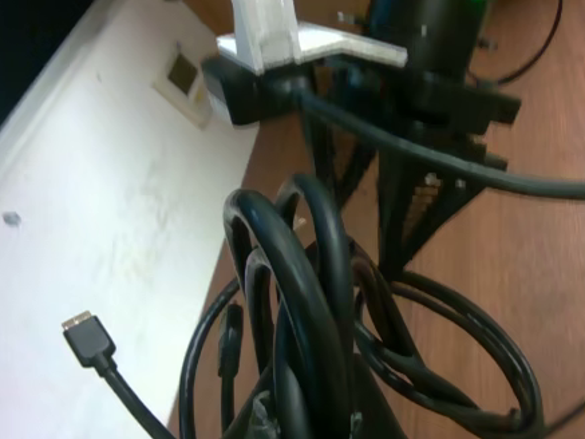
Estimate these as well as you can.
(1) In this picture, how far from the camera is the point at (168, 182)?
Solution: 80 cm or so.
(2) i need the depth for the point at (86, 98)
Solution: The point at (86, 98) sits about 72 cm away.
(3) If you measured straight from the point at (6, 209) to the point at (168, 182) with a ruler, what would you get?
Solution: Roughly 26 cm.
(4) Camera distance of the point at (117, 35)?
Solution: The camera is 79 cm from the point at (117, 35).
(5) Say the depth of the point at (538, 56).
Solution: Depth: 61 cm.
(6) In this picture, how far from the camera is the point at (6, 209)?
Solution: Estimated at 60 cm.
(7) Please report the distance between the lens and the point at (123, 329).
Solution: It's 68 cm away.
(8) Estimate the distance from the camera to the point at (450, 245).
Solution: 54 cm, roughly.
